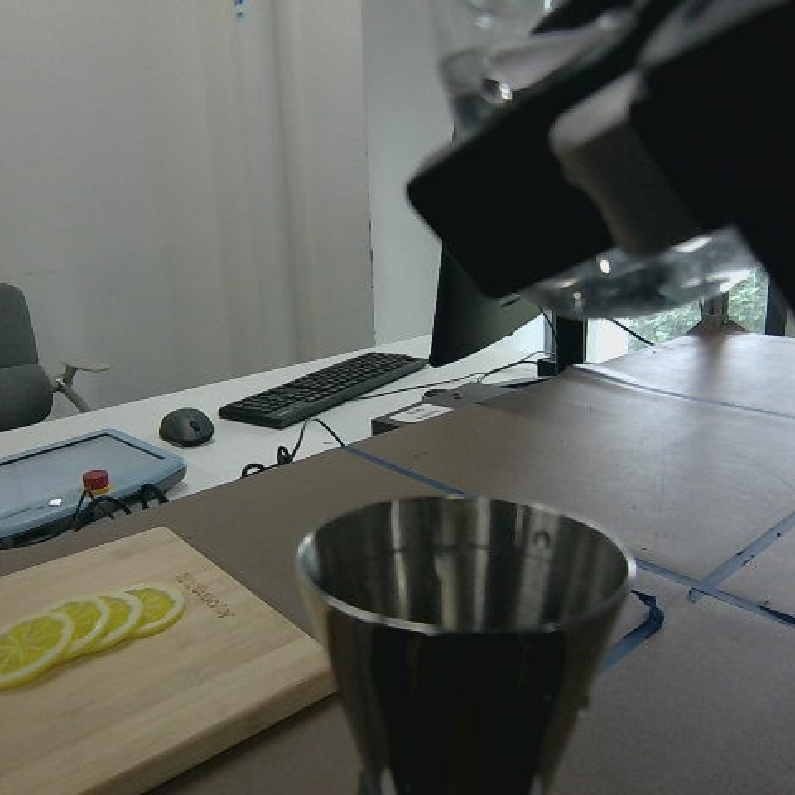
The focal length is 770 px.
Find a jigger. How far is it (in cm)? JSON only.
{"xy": [462, 613], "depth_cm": 17.8}
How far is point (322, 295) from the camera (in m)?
2.552
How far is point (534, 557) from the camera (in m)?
0.170
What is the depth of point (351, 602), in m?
0.161
